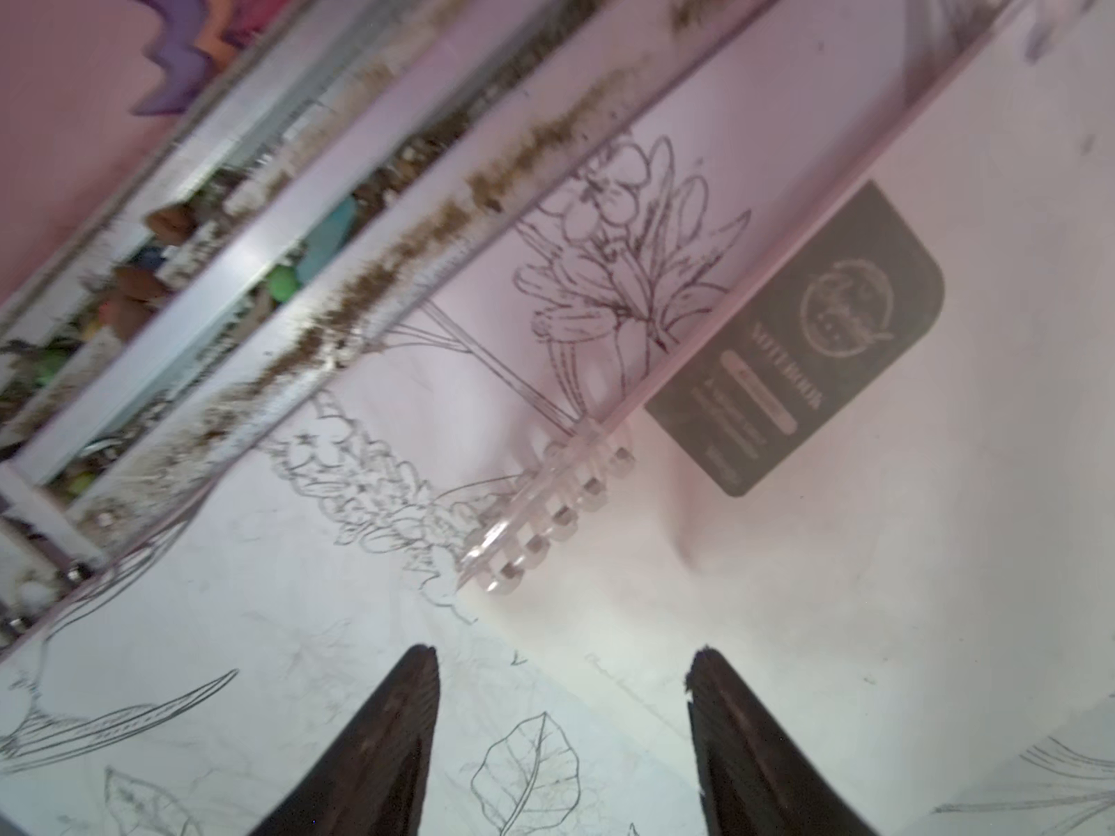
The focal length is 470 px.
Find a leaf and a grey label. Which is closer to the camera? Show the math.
Leaf: pixel (527, 779), depth ≈ 14.0 cm
Grey label: pixel (847, 306), depth ≈ 9.7 cm
Depths: 9.7 < 14.0
Closer: grey label
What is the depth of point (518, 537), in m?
0.111
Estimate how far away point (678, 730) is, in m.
0.130
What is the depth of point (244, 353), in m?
0.126
